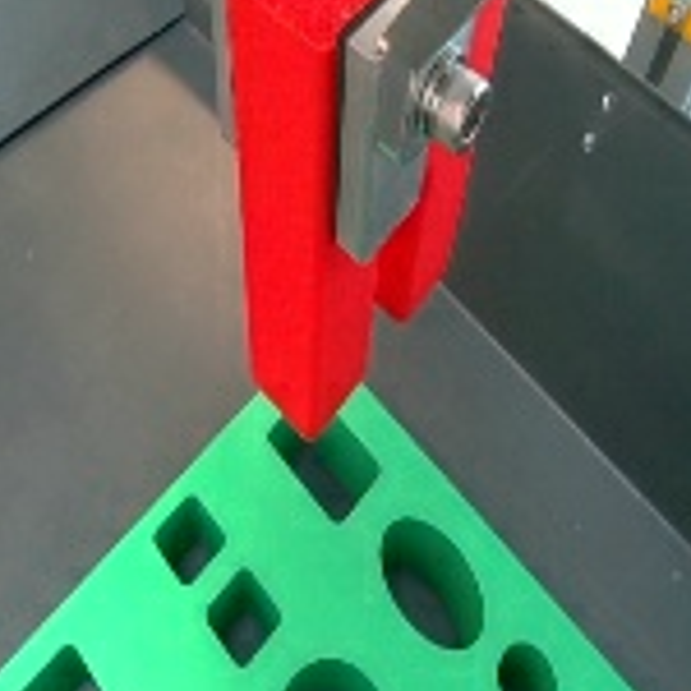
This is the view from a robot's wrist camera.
Query: Estimate the camera's range to pixel 361,209.
Result: 13.3 centimeters
Query: i need the depth for pixel 172,462
Result: 41.3 centimeters
Query: What is the depth value of pixel 499,522?
Result: 42.2 centimeters
Query: please estimate depth for pixel 384,550
Result: 37.9 centimeters
